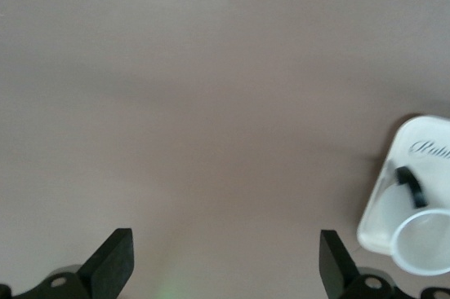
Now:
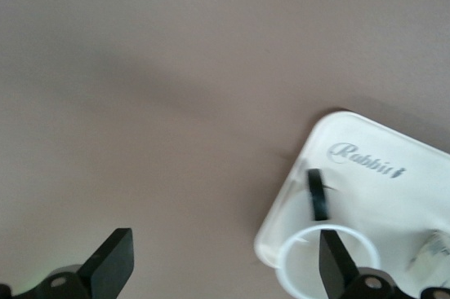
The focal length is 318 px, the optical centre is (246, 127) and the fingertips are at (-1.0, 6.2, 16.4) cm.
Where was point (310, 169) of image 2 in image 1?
[399, 168]
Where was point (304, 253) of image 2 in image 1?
[412, 236]
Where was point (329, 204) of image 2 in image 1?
[424, 194]
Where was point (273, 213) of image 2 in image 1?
[368, 207]
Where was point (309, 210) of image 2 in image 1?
[409, 201]
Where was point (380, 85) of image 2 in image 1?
[446, 90]
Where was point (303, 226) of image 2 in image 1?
[408, 215]
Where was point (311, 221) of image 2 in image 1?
[413, 209]
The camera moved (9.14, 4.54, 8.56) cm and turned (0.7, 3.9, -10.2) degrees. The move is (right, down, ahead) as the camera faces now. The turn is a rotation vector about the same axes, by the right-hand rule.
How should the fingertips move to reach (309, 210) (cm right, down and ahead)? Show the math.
In image 1: (409, 201)
Lens distortion: small
Corrected for the turn = (409, 201) rotated by (-0.7, -3.9, 10.2) degrees = (368, 228)
Parallax in x = 368 - 309 = 59 px
Pixels from centre = 368 - 246 = 122 px
Depth = (focal length · move right - pixels from centre · move ahead) / parallax = (318 · 9.14 - 122 · 8.56) / 59 = (2906.52 - 1044.32) / 59 = 1862.2 / 59 = 31.6 cm
Right of the camera ≈ 6.4 cm
Down from the camera ≈ 8.4 cm
From the fingertips = (right, down, depth) - fingertips = (6.4, 8.4, 31.6) - (-1.0, 6.2, 16.4) = (7.4, 2.2, 15.2) cm
Between the fingers? no
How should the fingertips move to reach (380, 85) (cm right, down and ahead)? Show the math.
In image 1: (446, 90)
Lens distortion: small
Corrected for the turn = (446, 90) rotated by (-0.7, -3.9, 10.2) degrees = (420, 128)
Parallax in y = 128 - 85 = 43 px
Pixels from centre = 128 - 127 = 1 px
Depth = (focal length · move down - pixels from centre · move ahead) / parallax = (318 · 4.54 - 1 · 8.56) / 43 = (1443.72 - 8.56) / 43 = 1435.16 / 43 = 33.4 cm
Right of the camera ≈ 14.2 cm
Down from the camera ≈ -4.4 cm
From the fingertips = (right, down, depth) - fingertips = (14.2, -4.4, 33.4) - (-1.0, 6.2, 16.4) = (15.2, -10.6, 17.0) cm
Between the fingers? no
